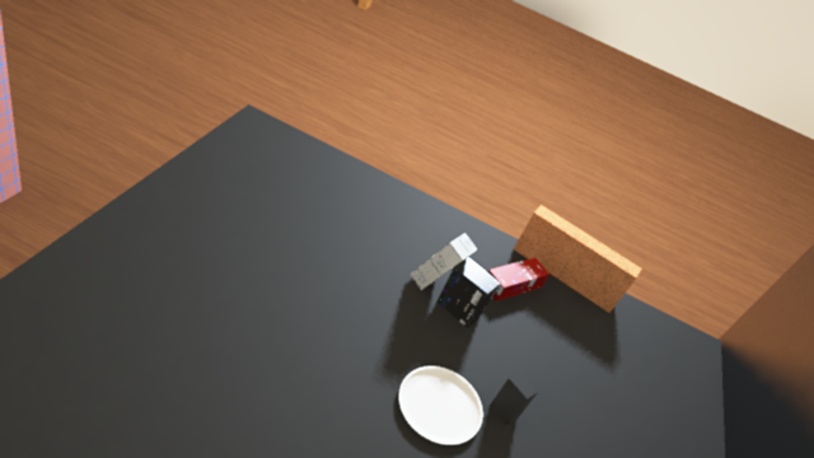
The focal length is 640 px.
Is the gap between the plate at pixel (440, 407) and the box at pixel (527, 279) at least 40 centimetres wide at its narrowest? No
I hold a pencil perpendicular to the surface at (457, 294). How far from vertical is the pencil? 90 degrees
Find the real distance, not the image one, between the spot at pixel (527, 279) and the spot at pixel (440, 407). 34 centimetres
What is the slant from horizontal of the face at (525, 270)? 0 degrees
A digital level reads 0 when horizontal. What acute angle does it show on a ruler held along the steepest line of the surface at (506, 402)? 90 degrees
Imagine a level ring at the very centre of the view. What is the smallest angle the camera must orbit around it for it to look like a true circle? 51 degrees
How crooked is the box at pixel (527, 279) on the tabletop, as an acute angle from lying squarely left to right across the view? 32 degrees
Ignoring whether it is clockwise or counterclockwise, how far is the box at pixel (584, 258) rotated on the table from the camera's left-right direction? 33 degrees
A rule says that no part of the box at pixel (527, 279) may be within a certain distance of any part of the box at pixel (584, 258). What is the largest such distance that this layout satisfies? 4 centimetres
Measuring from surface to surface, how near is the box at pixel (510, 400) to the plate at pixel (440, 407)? 2 centimetres
